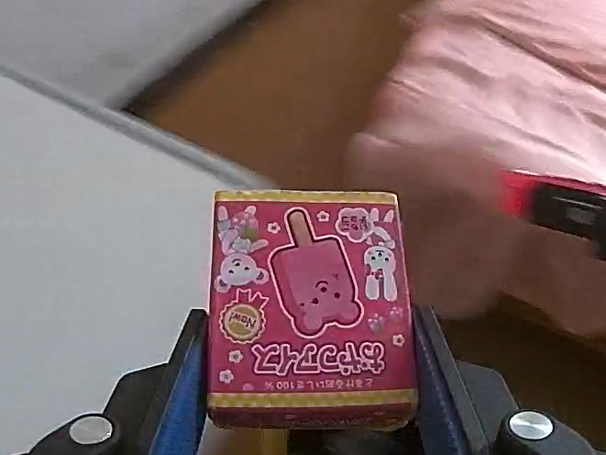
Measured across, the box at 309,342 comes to 4.3 centimetres.
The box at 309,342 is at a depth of 11.2 centimetres.
